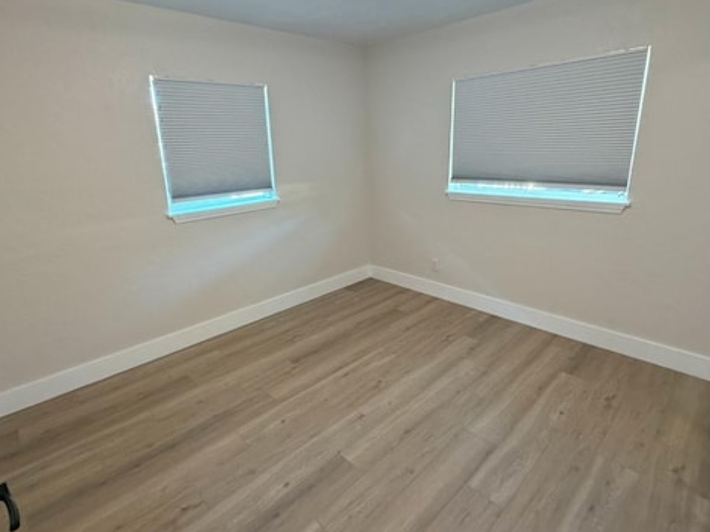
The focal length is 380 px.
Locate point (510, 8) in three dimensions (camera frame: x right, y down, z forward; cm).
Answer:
(108, -181, 261)

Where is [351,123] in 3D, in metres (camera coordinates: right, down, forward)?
(-0.05, -1.39, 3.63)

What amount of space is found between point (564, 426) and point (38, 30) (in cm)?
352

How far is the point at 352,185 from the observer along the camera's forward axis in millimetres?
3800

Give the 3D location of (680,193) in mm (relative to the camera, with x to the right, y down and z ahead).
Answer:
(1888, -435, 2281)

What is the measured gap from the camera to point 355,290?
3.91m

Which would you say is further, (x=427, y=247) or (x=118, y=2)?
(x=427, y=247)

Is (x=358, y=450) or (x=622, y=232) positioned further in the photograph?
(x=622, y=232)

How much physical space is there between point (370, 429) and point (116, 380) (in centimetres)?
173

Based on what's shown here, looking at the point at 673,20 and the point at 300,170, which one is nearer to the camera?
the point at 673,20

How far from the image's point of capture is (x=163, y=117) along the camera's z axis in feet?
8.15

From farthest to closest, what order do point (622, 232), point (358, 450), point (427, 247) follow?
point (427, 247) > point (622, 232) > point (358, 450)

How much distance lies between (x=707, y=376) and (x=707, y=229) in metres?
0.89

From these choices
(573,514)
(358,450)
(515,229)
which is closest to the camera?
(573,514)

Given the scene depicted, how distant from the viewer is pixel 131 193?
2.44 meters

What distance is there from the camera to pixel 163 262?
2.68 m

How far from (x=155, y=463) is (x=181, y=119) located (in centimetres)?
212

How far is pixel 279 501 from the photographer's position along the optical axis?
1698 millimetres

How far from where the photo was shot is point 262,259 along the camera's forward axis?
3.25 metres

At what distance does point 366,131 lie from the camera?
12.4ft

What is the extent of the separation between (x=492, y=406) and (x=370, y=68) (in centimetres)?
308

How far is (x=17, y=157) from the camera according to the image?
6.56ft

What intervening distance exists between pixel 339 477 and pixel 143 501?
0.87 metres
